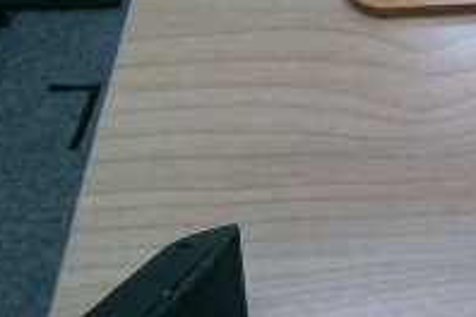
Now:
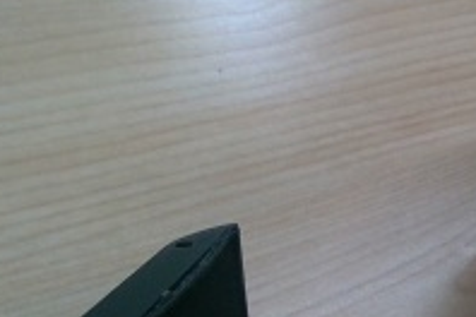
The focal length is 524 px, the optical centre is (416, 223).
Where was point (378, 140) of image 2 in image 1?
out of view
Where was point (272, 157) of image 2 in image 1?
out of view
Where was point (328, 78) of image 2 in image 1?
out of view
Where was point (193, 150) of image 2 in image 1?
out of view
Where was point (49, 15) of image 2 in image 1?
out of view
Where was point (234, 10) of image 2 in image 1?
out of view
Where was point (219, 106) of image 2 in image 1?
out of view
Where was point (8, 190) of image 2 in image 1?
out of view
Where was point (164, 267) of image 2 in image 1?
on the gripper
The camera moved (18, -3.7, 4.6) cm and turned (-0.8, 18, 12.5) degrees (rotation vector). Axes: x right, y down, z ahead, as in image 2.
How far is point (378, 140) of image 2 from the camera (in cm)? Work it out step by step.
In image 1: out of view, so can't triangulate
Estimated depth: about 17.3 cm
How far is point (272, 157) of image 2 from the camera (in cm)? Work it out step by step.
In image 1: out of view, so can't triangulate
Estimated depth: about 16.0 cm
